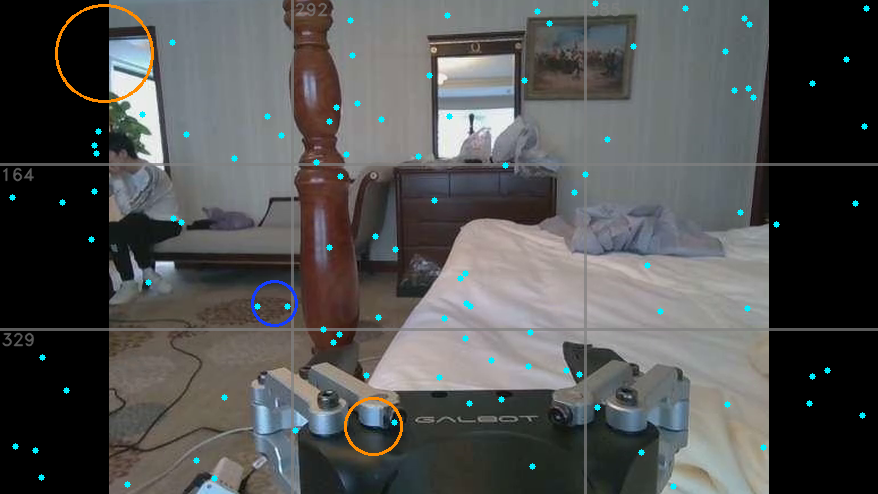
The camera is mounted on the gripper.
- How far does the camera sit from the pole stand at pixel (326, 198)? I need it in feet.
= 2.3
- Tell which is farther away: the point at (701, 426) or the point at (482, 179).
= point at (482, 179)
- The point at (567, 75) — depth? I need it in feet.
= 11.5
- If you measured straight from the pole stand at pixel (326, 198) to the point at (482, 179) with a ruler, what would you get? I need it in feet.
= 8.5
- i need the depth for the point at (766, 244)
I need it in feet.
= 4.6
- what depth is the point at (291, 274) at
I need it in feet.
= 12.4
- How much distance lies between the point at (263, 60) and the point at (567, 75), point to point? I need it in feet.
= 8.2
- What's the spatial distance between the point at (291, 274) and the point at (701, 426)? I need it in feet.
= 12.2
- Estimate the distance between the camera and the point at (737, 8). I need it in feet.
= 10.8
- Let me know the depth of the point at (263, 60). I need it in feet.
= 12.3
